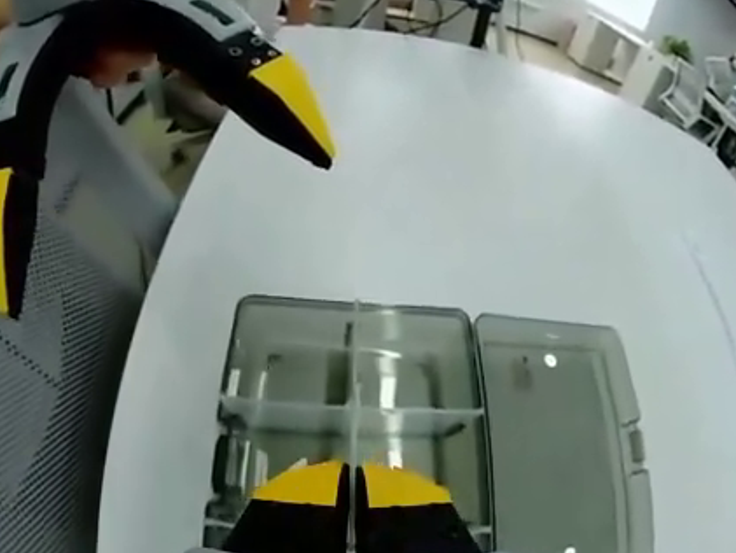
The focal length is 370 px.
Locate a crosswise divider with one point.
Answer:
[301, 419]

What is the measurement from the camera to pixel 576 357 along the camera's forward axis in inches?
7.70

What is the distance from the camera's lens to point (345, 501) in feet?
0.272

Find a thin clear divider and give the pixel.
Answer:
(362,366)

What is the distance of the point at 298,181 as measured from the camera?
29.6 cm

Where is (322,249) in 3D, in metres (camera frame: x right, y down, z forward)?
(-0.031, -0.019, 0.255)

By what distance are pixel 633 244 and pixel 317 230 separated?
1.045 feet

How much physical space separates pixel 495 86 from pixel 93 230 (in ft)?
1.771

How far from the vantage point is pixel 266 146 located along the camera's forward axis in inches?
12.69

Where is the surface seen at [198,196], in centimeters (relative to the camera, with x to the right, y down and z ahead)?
(-13.7, -6.7, 27.5)

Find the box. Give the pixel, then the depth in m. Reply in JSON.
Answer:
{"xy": [233, 415], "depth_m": 0.148}

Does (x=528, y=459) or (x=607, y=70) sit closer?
(x=528, y=459)

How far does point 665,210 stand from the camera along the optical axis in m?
0.373

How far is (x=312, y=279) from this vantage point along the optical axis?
0.239 meters

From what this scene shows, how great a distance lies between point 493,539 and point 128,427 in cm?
19.8

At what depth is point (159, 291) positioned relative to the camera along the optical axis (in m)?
0.219

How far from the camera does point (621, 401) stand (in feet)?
0.587

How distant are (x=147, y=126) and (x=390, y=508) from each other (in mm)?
2114

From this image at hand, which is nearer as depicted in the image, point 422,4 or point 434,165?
point 434,165

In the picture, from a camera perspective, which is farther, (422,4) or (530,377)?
(422,4)
